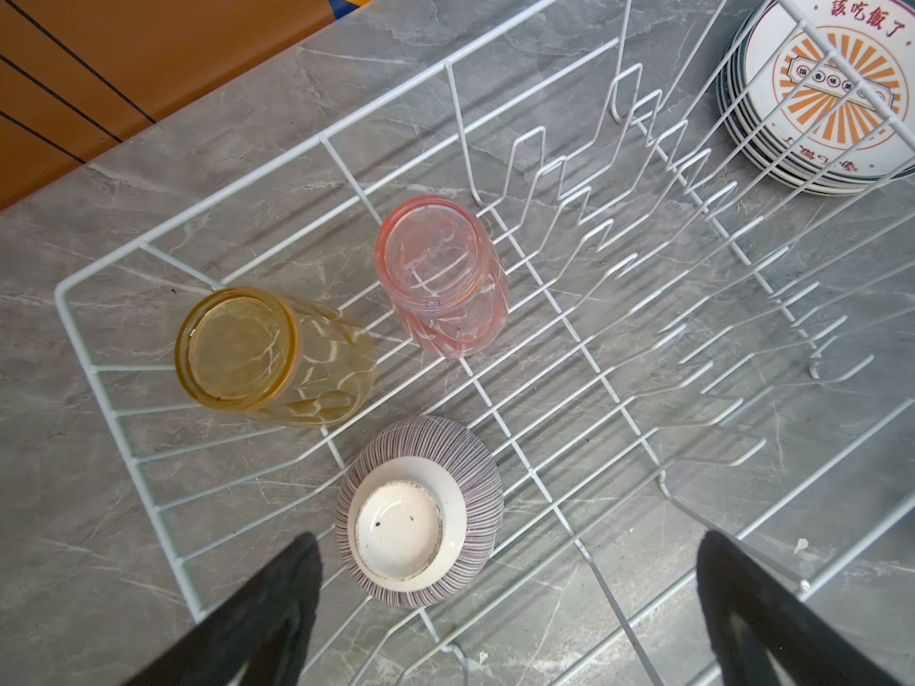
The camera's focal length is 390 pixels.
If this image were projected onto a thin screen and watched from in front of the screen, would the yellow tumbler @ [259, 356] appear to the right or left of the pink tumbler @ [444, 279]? left
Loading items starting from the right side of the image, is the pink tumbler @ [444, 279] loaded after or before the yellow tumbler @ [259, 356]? before
